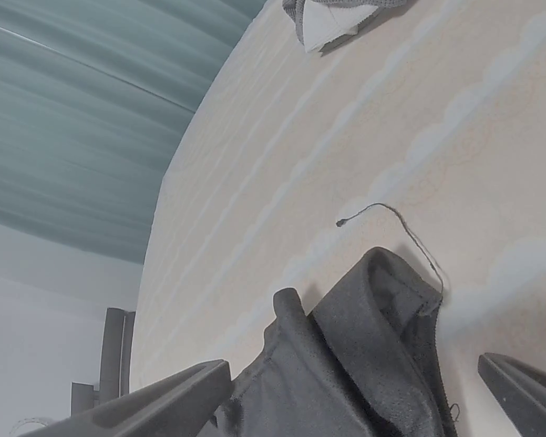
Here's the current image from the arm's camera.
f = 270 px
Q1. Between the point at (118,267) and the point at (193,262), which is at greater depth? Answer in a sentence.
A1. The farther one is the point at (118,267).

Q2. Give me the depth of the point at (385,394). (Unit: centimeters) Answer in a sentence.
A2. The depth is 9.3cm.

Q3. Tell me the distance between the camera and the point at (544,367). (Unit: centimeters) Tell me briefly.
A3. 5.2cm, roughly.

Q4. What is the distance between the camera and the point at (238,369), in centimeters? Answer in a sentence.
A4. Its depth is about 22.4cm.

